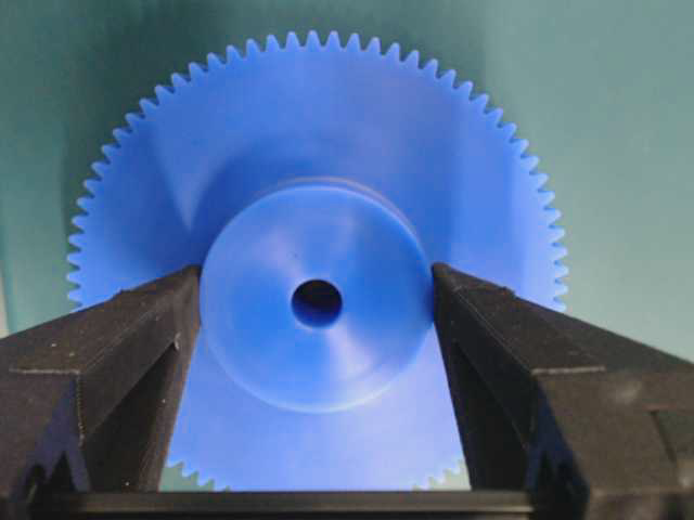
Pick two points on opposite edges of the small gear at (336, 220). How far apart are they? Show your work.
True span ≈ 12.3 cm
Endpoints: (178, 463), (436, 67)
Span in the image = sqrt((436 - 178)^2 + (463 - 67)^2) = 473 px
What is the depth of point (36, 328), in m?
0.118
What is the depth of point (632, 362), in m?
0.098
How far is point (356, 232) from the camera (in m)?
0.159
